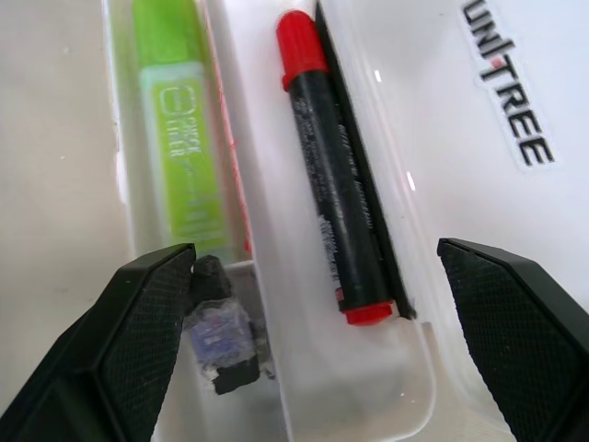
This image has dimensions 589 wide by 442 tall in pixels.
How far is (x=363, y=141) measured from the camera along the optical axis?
0.13 metres

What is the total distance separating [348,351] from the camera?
0.439 feet

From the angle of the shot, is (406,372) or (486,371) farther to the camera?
(406,372)

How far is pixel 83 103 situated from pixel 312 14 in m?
0.10

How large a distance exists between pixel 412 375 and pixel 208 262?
85 millimetres

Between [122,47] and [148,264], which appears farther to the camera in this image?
[122,47]

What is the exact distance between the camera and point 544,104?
0.11m

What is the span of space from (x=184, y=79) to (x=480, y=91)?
0.336 feet

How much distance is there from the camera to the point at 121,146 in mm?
144

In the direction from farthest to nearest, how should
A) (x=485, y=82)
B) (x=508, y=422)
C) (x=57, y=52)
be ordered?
(x=57, y=52), (x=485, y=82), (x=508, y=422)

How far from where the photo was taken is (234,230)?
12.3 centimetres

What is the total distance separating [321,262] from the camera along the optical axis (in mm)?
142

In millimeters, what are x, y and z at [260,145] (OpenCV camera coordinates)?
(-12, -31, 151)

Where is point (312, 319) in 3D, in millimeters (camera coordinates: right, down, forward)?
(8, 37, 136)

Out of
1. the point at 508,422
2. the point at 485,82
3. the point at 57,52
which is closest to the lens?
the point at 508,422

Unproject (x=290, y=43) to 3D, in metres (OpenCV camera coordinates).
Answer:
(0.000, -0.068, 0.140)

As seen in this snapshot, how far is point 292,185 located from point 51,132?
99 mm

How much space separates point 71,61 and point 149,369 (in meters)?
0.14

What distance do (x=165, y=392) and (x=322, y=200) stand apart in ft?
0.25

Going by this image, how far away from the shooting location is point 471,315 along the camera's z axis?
0.09 meters

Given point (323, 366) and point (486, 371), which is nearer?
point (486, 371)

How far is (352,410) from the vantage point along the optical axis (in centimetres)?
12.8

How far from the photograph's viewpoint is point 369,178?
5.08 inches
